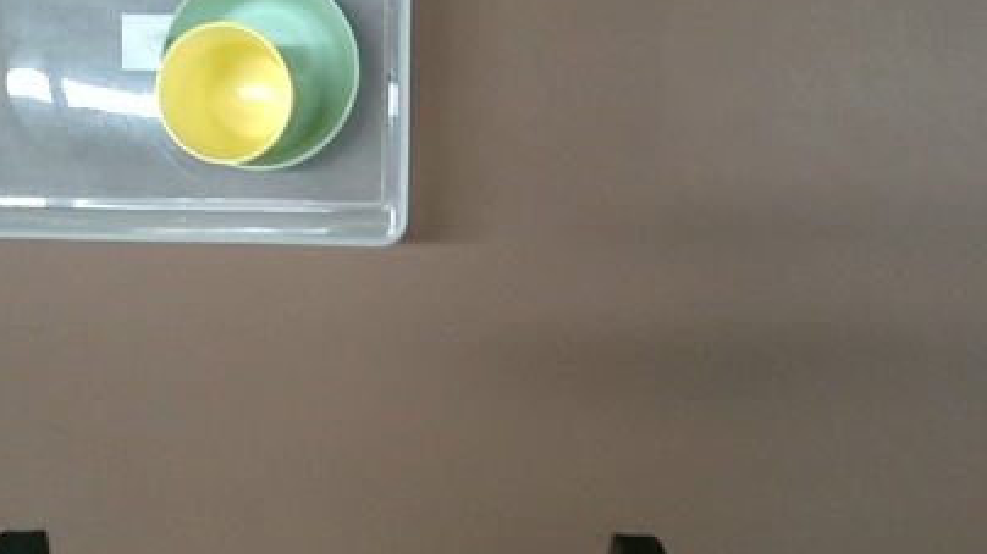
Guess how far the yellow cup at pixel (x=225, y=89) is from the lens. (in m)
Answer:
About 0.545 m.
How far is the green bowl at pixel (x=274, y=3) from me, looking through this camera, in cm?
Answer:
About 57.0 cm.
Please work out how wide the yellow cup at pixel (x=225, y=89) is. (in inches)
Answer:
About 2.9 in.
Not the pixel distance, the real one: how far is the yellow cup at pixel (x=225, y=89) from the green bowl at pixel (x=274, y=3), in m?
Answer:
About 0.066 m.
